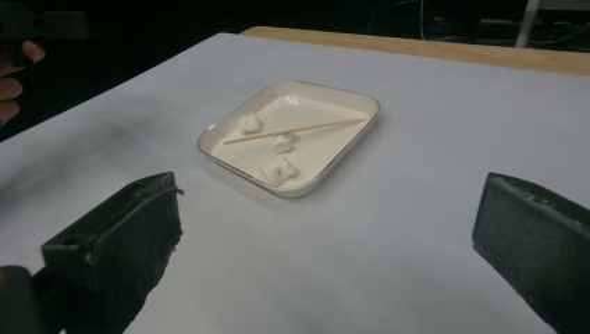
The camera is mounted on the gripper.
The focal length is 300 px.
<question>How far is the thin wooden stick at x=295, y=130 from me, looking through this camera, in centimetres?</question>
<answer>31.4 cm</answer>
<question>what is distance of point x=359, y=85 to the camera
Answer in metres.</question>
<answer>0.368 m</answer>
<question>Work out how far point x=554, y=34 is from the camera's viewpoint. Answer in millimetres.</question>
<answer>1557 mm</answer>
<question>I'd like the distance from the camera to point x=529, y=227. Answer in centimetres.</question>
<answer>6.9 cm</answer>
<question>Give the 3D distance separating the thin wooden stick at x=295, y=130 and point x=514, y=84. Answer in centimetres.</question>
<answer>23.0 cm</answer>
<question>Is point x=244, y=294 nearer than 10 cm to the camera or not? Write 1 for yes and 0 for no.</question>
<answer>0</answer>
